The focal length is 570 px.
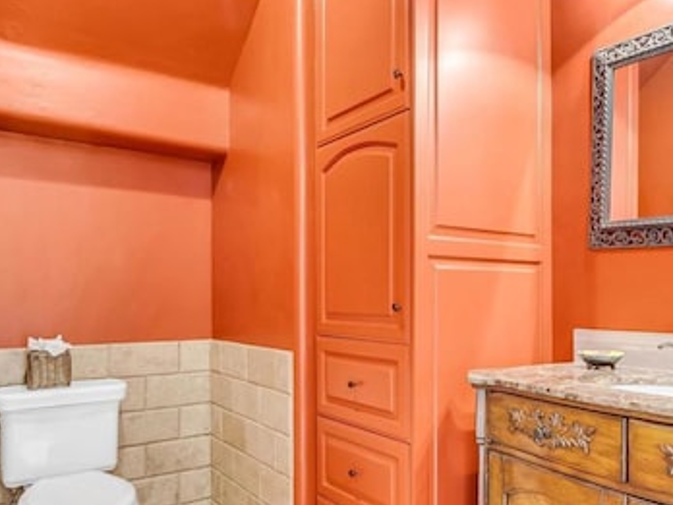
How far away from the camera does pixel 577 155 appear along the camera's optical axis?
1.98 metres

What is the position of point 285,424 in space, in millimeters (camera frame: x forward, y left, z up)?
(2294, 196, -693)

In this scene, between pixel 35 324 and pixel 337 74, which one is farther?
pixel 35 324

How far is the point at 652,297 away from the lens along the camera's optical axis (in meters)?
1.70

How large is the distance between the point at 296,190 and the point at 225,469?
1.45 meters

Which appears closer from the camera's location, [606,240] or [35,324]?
[606,240]

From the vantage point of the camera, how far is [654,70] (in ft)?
5.78

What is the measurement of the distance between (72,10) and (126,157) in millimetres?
658

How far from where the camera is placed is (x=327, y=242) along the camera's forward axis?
7.06 feet

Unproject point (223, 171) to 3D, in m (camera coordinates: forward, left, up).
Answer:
(3.02, 0.55, 0.40)

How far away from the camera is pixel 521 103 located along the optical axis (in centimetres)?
198

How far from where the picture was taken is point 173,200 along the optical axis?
10.0 feet

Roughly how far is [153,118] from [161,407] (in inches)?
53.8

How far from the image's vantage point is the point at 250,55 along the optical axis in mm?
2745

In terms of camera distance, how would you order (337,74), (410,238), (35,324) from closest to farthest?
(410,238) < (337,74) < (35,324)

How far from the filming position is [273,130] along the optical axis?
2509mm

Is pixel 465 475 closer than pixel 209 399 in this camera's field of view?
Yes

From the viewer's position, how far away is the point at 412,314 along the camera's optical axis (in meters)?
1.71

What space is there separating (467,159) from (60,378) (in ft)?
6.17

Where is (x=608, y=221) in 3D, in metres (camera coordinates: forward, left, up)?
(1.84, -0.91, 0.10)

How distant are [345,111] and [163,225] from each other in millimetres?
1351

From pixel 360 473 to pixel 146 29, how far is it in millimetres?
2072

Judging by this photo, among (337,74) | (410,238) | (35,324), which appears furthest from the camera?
(35,324)
